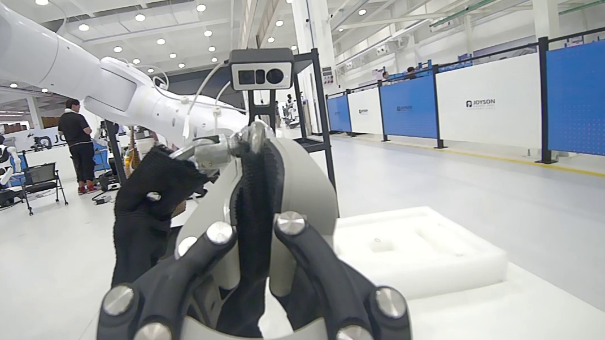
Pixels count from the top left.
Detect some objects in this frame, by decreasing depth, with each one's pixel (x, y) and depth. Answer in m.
blue barrier panel: [338, 107], 5.828 m
white barrier panel: [364, 105], 5.078 m
black folding chair: [44, 177], 4.137 m
blue barrier panel: [408, 106], 4.040 m
white barrier panel: [497, 102], 2.780 m
white foam block: [419, 252], 0.430 m

